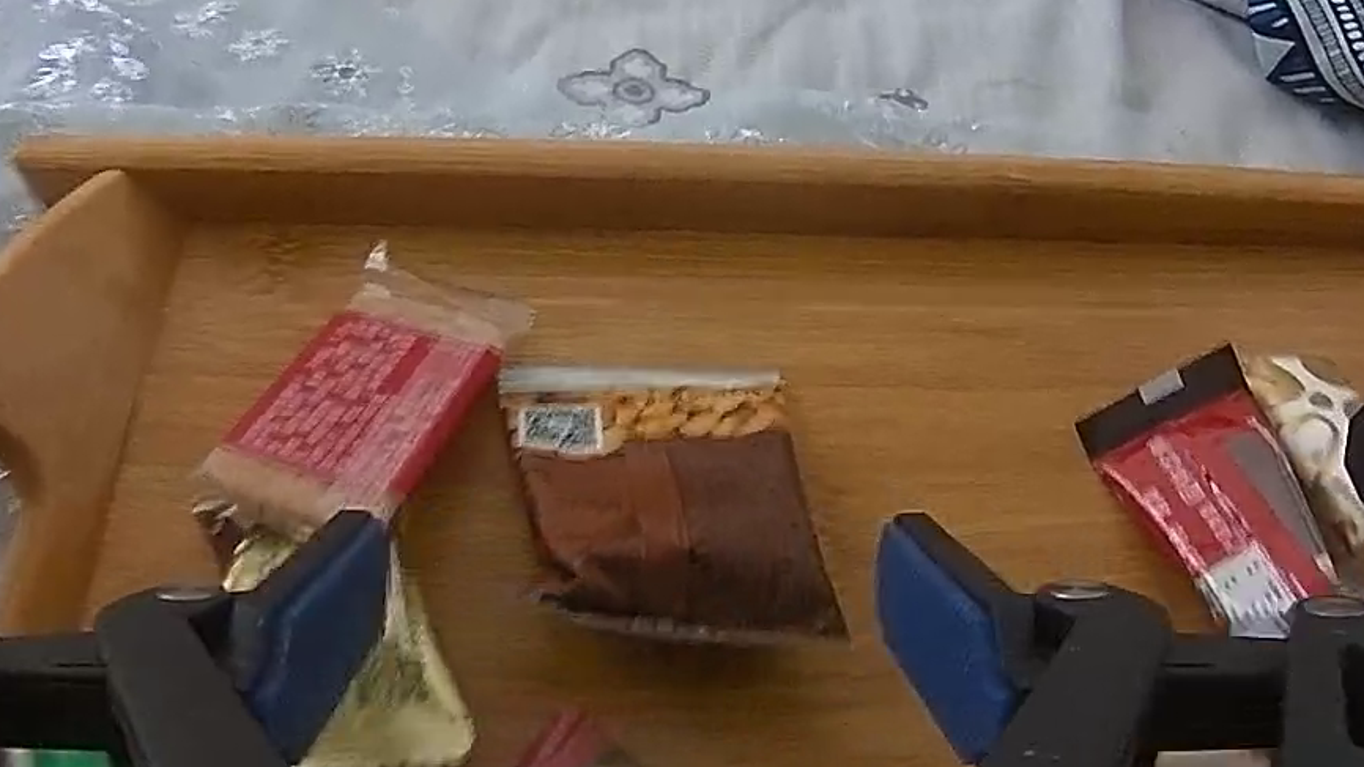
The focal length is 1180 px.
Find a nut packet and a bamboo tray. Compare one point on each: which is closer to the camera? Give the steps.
Nut packet: pixel (668, 511), depth ≈ 19.1 cm
Bamboo tray: pixel (941, 312), depth ≈ 24.8 cm
Depths: 19.1 < 24.8
Closer to the camera: nut packet
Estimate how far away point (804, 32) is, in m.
0.336
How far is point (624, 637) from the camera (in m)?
0.192
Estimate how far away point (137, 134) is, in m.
0.252
